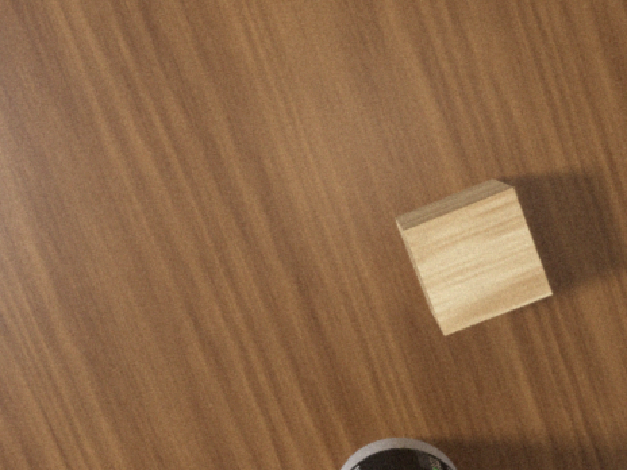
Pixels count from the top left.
Give me the depth of the cube at (x=473, y=255).
40.3cm.
How far away does pixel (x=26, y=103) sit from the point where this was shot?
44.4cm.
Taking depth into account, what's the distance between the cube at (x=473, y=255) and pixel (x=310, y=255)?
8.6cm.
How distant is pixel (x=265, y=293) from pixel (x=215, y=401)?
6.0cm.
